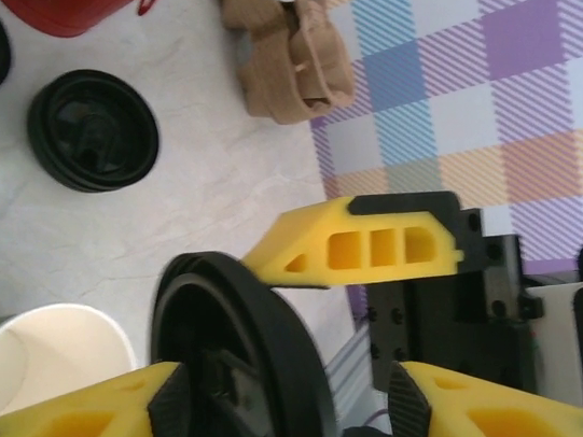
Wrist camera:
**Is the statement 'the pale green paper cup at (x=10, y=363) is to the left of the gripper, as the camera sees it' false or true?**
true

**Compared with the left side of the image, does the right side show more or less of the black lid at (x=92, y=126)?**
less

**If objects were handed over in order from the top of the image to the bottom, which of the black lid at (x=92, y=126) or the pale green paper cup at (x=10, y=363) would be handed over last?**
the pale green paper cup

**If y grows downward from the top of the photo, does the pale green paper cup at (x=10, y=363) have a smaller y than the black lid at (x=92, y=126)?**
no

